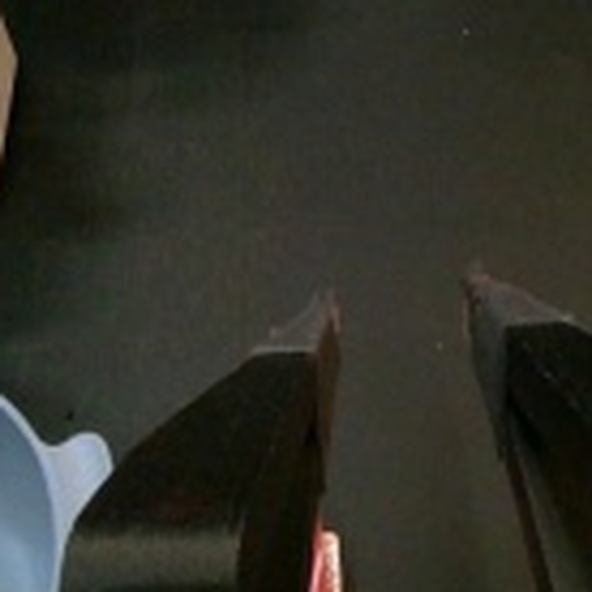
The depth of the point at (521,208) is 34 cm.
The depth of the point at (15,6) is 39 cm.
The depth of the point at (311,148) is 35 cm.
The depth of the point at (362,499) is 28 cm.
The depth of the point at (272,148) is 35 cm.
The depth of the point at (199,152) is 35 cm.
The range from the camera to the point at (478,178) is 34 cm.
